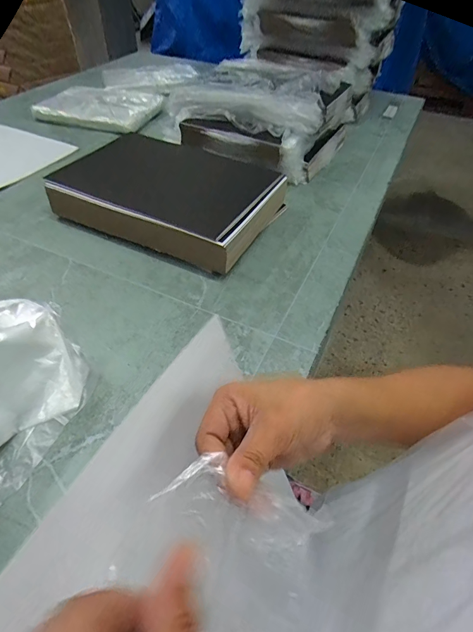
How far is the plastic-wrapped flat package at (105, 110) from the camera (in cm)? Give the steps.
Edges: (32, 105), (152, 119)
True size ≈ 34.8 cm
Size in the image = √((152 - 32)² + (119 - 105)²) = 121 px
Focal length ≈ 360 px
Depth = focal length · true size / size in the image = 360 · 34.8 / 121 = 103.5 cm
